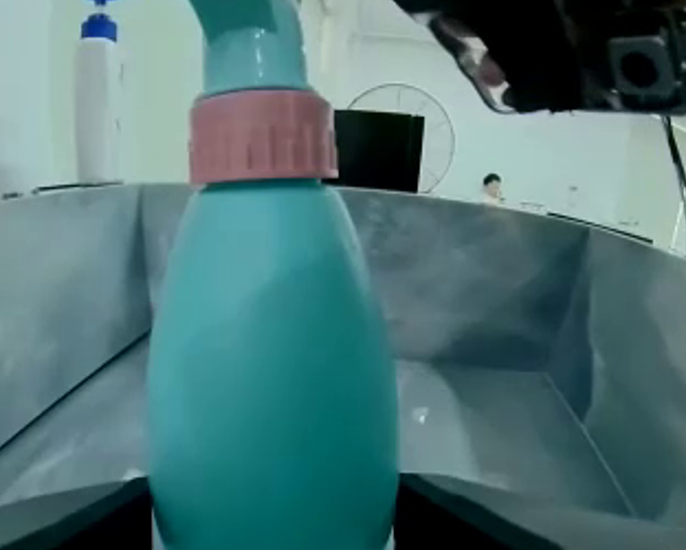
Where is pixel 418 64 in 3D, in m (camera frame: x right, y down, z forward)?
(0.983, -2.535, 3.802)

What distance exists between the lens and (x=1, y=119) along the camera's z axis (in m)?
0.193

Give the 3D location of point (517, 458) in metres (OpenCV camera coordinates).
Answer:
(0.106, 0.103, 0.172)

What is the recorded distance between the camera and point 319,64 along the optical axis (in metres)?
3.172

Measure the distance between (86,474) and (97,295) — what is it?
127mm

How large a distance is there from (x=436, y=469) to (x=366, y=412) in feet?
0.433

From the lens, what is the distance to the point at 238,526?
2.12 inches

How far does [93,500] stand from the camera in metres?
0.046

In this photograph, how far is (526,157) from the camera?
377.5 cm

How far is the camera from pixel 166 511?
5.7 centimetres

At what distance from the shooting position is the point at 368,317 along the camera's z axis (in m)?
0.067

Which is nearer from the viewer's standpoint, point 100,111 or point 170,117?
point 100,111

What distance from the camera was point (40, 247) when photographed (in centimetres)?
14.2

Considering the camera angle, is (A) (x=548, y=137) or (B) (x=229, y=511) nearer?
(B) (x=229, y=511)

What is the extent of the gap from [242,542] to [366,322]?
54 millimetres

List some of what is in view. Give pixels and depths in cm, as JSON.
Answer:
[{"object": "pink collar", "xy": [262, 137], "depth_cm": 5.7}, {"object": "spray bottle", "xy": [273, 416], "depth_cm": 5.4}]

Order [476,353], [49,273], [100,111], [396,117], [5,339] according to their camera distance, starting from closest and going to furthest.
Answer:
[5,339] → [49,273] → [100,111] → [476,353] → [396,117]

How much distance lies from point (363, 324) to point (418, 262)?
192mm
